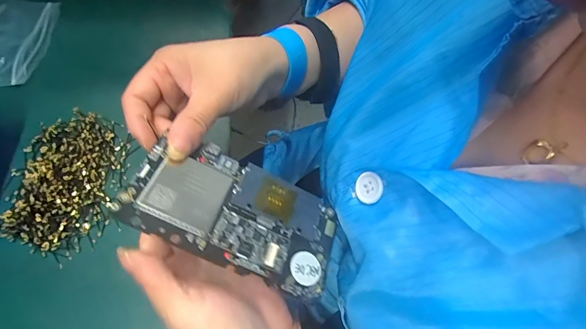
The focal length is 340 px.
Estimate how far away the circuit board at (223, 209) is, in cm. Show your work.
Opposite edges: (117, 195), (323, 285)
Physical size ~ 13.6 cm
Apparent size = sqrt((323 - 117)**2 + (285 - 195)**2) = 225 px
Distance from the camera = focal length * physical size / apparent size = 340 * 13.6 / 225 = 20.6 cm
